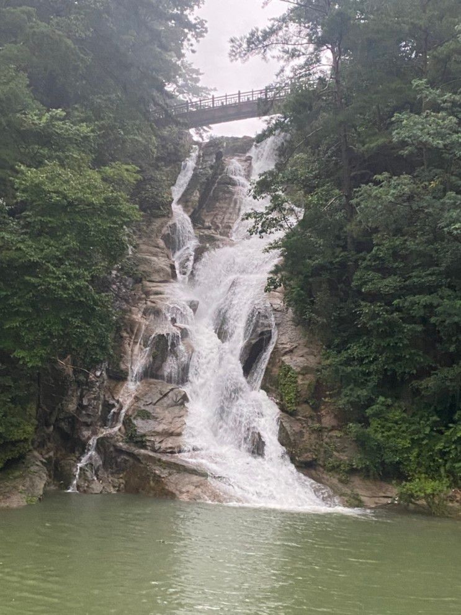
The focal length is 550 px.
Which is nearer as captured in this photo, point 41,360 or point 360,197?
point 41,360

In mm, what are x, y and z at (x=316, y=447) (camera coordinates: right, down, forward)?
(2336, 3798, 14992)

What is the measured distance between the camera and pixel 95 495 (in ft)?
45.0

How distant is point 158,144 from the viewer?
32.2m

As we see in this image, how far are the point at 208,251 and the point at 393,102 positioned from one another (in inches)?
440

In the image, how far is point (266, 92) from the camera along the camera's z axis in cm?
2169

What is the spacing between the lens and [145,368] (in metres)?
18.0

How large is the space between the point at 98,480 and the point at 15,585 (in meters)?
8.57

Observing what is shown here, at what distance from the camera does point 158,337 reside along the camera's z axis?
18500 mm

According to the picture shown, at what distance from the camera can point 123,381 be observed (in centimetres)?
1773

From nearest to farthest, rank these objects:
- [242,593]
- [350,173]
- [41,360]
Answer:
[242,593], [41,360], [350,173]

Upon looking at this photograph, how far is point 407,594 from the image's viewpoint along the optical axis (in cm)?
658

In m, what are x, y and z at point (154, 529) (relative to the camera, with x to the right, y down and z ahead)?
(-1.31, 3.85, 9.61)

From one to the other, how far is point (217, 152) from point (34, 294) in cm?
2321

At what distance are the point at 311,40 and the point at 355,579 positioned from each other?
16.8 metres

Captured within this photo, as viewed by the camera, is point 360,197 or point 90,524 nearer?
point 90,524

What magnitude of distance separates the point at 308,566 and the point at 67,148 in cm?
1417

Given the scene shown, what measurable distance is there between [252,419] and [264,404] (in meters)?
0.65

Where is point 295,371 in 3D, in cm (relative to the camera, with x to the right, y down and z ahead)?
(195, 193, 1673)

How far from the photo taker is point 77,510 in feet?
36.9

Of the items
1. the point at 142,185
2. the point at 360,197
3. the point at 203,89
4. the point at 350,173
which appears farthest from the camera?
the point at 203,89

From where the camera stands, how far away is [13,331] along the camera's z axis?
12.6 metres

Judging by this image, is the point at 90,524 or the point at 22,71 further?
the point at 22,71
